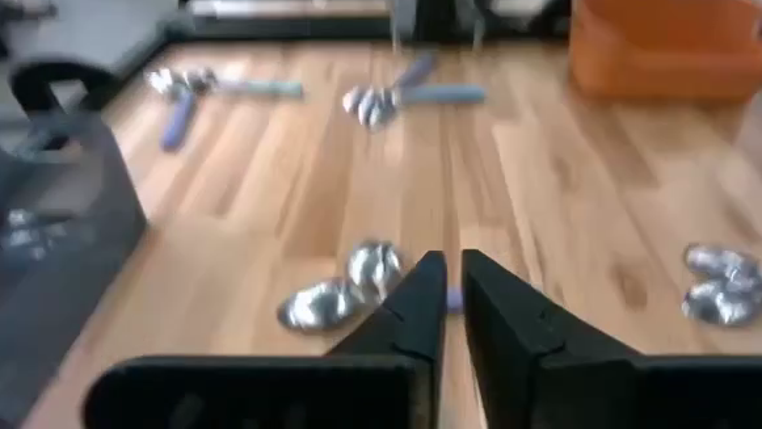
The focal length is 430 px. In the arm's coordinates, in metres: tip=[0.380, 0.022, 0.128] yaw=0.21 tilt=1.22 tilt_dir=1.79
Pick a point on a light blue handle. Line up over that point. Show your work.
Light blue handle: pixel (440, 93)
Where the gripper would land: below the image
Gap right in the image ≈ 0.008 m
Gap up in the image ≈ 0.351 m
Image right, in the arm's axes = (cos(yaw), sin(yaw)) = (cos(0.21), sin(0.21)) = (0.978, 0.208)
Image up, in the arm's axes = (-sin(yaw), cos(yaw)) = (-0.208, 0.978)
Move = gap right × image right + gap up × image up = 0.008 × (0.978, 0.208) + 0.351 × (-0.208, 0.978) = (-0.065, 0.345) m
New position = tip + move = (0.380, 0.022) + (-0.065, 0.345) = (0.315, 0.367) m
Length of the move = √((-0.065)² + 0.345²) = 0.351 m
Lined up before the move (within 0.02 m)? 0.351 ≥ 0.02, so no
